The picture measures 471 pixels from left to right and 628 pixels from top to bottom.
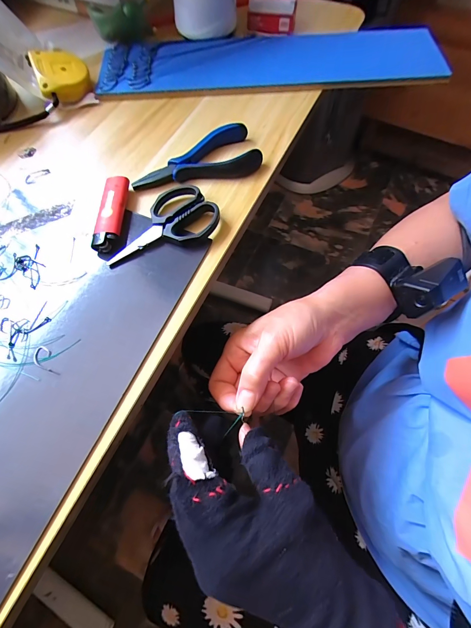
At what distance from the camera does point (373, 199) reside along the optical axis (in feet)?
4.547

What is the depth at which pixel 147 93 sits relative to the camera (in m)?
0.340

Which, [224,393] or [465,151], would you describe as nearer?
[224,393]

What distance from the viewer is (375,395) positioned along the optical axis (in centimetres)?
37.6

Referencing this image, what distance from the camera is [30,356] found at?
218 mm

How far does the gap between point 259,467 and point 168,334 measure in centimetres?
11.5

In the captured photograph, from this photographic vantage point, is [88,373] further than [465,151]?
No

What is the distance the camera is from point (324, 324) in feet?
0.863

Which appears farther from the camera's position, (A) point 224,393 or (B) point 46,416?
(A) point 224,393

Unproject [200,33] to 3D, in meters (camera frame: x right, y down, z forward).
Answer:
(-0.044, -0.351, 0.379)

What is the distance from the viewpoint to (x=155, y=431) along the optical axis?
0.976 meters

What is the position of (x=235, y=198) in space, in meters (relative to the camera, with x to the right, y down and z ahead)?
(0.000, -0.107, 0.279)

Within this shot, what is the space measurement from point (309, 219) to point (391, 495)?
122.0cm

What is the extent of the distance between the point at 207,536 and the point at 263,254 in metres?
1.194

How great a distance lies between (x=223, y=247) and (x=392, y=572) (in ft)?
1.294

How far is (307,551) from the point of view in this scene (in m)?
0.179

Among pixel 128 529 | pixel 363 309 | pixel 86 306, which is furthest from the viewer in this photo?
pixel 128 529

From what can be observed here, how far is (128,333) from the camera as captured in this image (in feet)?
0.767

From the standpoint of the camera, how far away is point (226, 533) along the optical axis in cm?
17.4

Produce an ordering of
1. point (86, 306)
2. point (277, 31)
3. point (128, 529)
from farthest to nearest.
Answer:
1. point (128, 529)
2. point (277, 31)
3. point (86, 306)

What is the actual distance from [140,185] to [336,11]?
0.451 metres

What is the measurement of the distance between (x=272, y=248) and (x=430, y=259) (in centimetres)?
103.8

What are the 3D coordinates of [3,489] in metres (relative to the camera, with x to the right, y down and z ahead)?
(-0.143, 0.108, 0.185)
